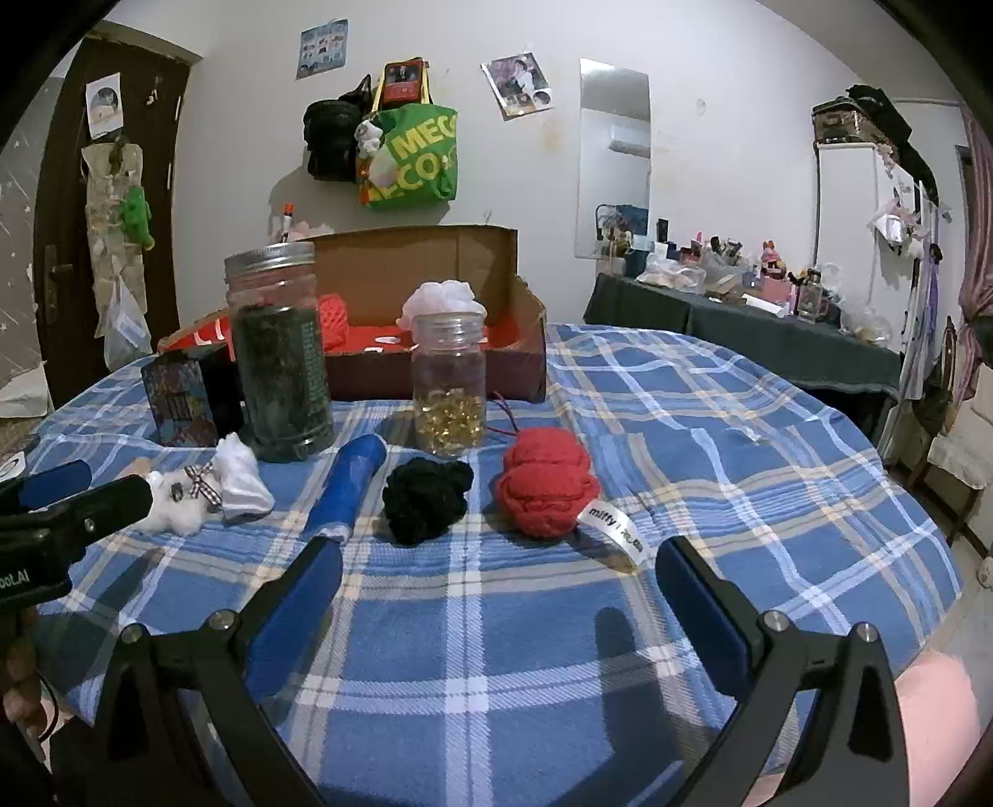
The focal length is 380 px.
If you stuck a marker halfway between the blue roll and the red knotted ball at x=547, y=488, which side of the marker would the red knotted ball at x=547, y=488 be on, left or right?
Right
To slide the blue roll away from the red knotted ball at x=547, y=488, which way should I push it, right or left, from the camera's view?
Left
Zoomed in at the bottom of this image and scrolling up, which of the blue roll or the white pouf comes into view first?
The blue roll
